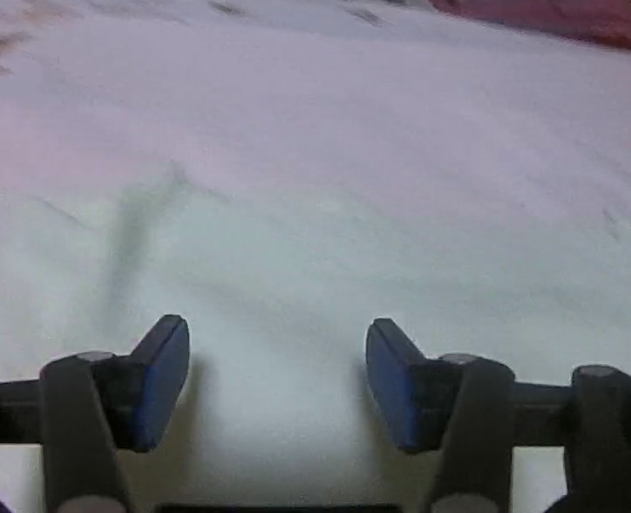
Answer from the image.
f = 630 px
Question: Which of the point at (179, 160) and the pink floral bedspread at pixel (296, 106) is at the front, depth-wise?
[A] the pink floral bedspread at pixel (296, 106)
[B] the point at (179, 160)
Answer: B

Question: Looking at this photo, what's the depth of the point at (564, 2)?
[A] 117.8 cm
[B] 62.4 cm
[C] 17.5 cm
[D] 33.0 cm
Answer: A

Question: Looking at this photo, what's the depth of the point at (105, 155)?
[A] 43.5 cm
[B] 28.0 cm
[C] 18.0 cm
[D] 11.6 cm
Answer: B

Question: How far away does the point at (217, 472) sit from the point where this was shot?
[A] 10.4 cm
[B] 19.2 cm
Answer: B

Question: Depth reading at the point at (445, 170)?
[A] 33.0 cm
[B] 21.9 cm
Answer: A

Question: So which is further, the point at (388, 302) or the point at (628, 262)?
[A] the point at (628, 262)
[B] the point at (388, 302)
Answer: A

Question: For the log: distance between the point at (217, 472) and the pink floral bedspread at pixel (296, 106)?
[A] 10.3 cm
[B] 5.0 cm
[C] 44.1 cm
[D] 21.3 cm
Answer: D

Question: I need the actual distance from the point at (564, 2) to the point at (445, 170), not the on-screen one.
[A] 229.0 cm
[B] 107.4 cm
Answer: B

